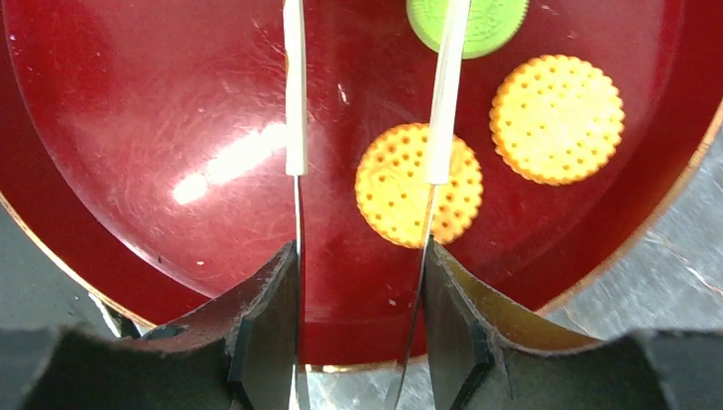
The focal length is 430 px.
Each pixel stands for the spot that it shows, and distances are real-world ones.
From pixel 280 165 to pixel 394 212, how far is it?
5.4 centimetres

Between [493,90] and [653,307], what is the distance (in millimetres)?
111

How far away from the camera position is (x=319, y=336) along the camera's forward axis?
17.4cm

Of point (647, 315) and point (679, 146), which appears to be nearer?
point (679, 146)

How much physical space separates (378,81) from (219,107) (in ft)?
0.22

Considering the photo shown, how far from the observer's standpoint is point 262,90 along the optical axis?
178 millimetres

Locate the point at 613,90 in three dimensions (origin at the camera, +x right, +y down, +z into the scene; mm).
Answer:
(94, -42, 157)

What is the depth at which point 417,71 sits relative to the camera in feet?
0.56

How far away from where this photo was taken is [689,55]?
0.16 metres

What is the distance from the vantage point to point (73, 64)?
182mm

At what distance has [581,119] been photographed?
0.16 meters

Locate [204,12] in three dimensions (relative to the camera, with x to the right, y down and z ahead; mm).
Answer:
(-65, -80, 178)

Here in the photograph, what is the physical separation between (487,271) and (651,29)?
0.12 m

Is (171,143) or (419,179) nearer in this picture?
(419,179)

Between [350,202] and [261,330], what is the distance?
0.311 feet

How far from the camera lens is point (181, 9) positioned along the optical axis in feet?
0.58

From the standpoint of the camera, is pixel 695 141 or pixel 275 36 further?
pixel 275 36

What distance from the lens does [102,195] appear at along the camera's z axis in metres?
0.18

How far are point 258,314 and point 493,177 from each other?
0.388 ft

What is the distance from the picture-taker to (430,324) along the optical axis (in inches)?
4.91

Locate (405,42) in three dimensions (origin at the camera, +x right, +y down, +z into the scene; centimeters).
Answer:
(1.8, -6.6, 17.2)
